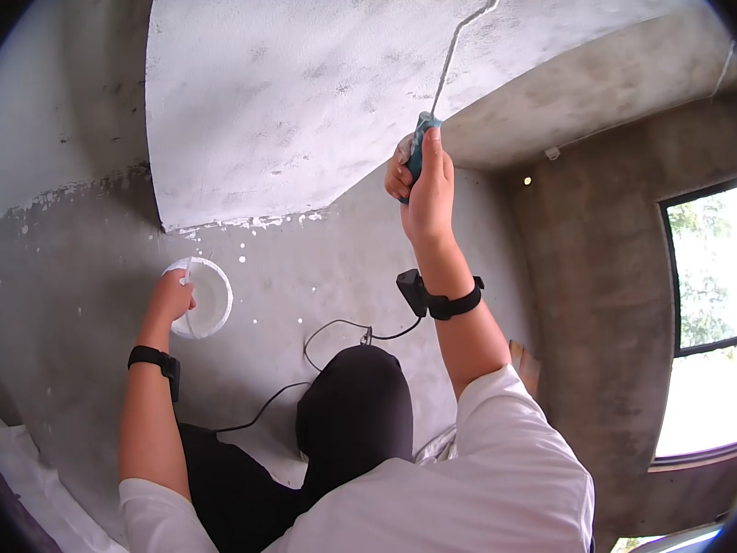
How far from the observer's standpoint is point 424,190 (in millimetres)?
271

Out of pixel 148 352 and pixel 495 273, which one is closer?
pixel 148 352

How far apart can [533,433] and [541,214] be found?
5.363 ft

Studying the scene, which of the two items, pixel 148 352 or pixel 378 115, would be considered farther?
pixel 378 115

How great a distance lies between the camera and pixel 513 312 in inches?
56.94

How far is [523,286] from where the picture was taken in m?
1.595

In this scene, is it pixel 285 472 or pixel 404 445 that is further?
pixel 285 472

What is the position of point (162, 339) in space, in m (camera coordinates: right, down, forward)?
(-0.281, 0.086, 0.304)

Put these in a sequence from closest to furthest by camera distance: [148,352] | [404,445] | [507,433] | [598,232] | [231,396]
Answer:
[507,433]
[148,352]
[404,445]
[231,396]
[598,232]

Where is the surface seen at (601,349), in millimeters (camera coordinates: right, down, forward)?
(1348, 427, 1186)

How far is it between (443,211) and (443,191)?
2.4 cm

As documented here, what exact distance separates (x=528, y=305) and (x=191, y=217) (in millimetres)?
1793

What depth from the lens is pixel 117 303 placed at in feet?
1.652

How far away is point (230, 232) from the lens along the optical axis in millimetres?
710

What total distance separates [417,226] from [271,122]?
26.5cm

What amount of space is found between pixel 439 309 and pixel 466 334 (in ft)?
0.166

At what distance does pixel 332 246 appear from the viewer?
896mm

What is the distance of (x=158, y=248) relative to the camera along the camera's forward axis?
1.897 feet

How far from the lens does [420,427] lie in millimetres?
955

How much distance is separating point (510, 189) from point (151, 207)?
6.117 feet

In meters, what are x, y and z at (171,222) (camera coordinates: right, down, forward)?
(-0.471, -0.128, 0.550)

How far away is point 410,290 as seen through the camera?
0.383 metres

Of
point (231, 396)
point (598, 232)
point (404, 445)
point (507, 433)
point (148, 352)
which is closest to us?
point (507, 433)
